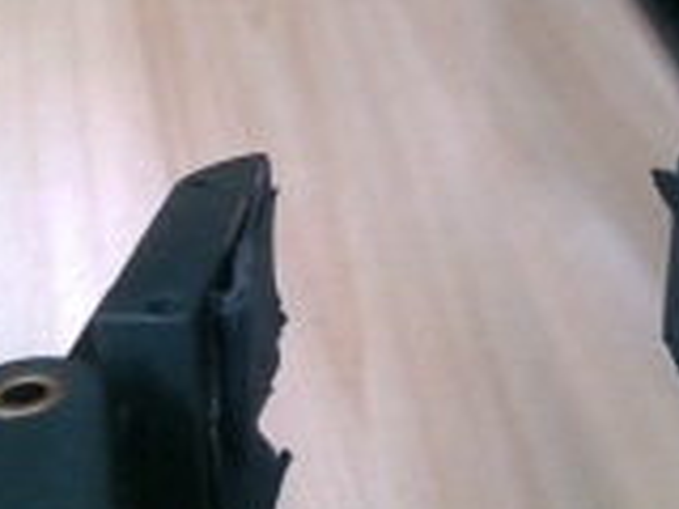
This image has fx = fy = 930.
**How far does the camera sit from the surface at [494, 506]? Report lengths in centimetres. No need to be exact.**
approximately 23 centimetres

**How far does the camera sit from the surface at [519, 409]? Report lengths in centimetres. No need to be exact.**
approximately 24 centimetres

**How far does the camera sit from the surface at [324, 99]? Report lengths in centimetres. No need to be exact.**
approximately 30 centimetres

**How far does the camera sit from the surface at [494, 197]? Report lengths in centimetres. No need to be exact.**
approximately 27 centimetres

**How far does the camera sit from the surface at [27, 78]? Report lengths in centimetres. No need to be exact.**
approximately 32 centimetres

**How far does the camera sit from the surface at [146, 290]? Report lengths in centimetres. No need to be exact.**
approximately 8 centimetres

